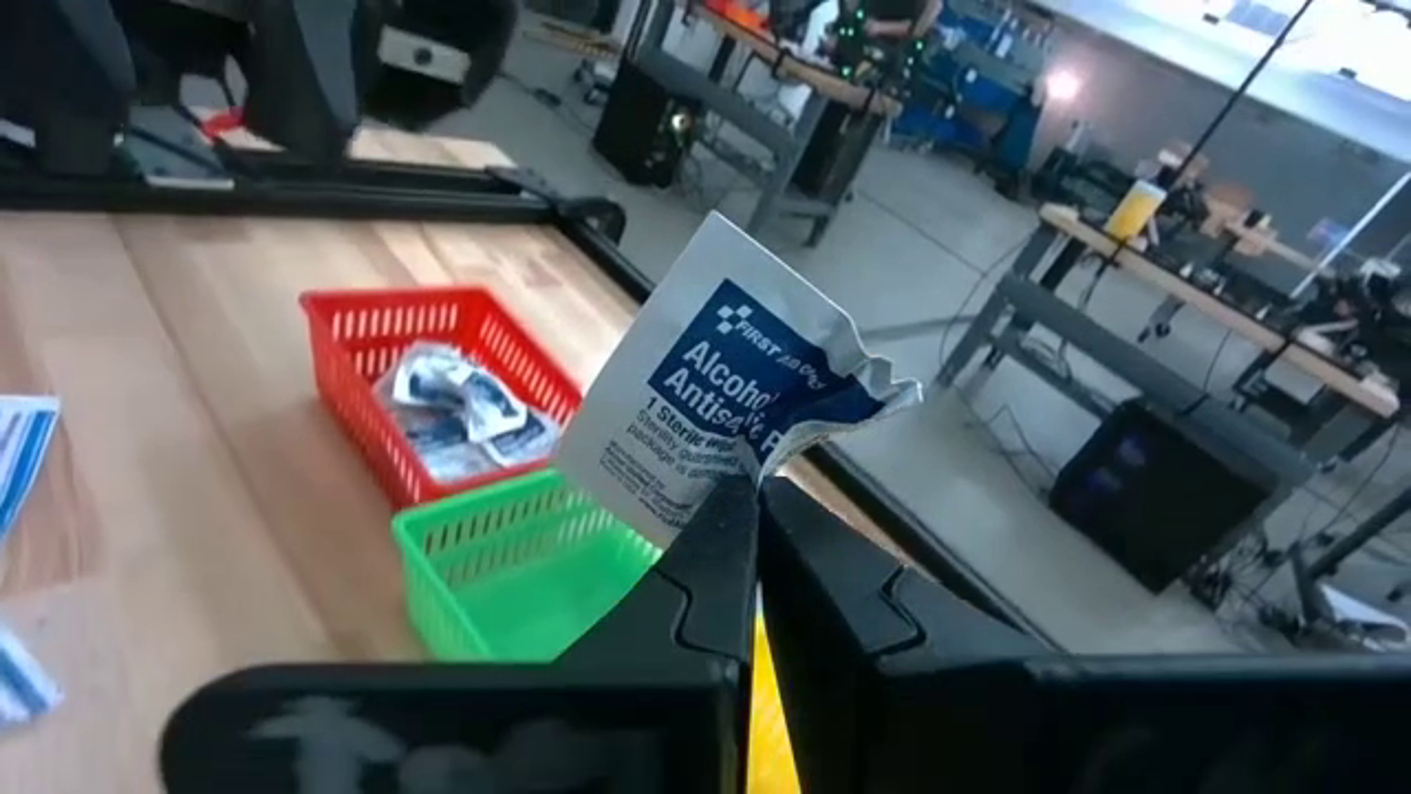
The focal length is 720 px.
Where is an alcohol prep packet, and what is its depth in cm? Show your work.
Location: (741, 373)
Endpoints: (641, 529), (823, 296)
Apparent size = sqrt((823 - 641)^2 + (529 - 296)^2) = 296 px
Physical size: about 4.3 cm
Distance from the camera = focal length * physical size / apparent size = 720 * 4.3 / 296 = 10.5 cm
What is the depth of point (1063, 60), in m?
4.33
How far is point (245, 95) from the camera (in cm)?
18.9
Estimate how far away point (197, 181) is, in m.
0.48
